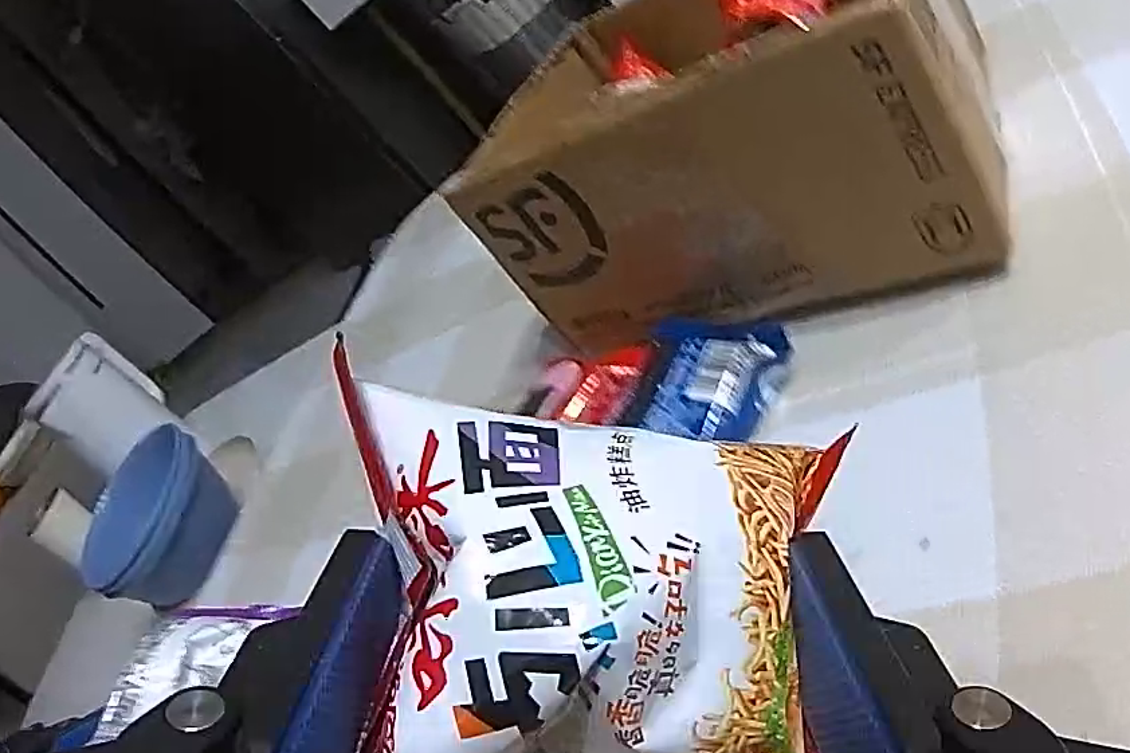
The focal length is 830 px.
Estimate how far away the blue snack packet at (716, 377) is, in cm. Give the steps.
Real size ≈ 5.1 cm
Opposite edges: (654, 367), (779, 388)
Apparent size = √((779 - 654)² + (388 - 367)²) = 127 px
Distance from the camera = focal length × real size / apparent size = 830 × 5.1 / 127 = 33.3 cm
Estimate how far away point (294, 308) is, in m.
2.84
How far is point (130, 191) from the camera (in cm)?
283.6
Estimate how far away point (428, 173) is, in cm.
244.0
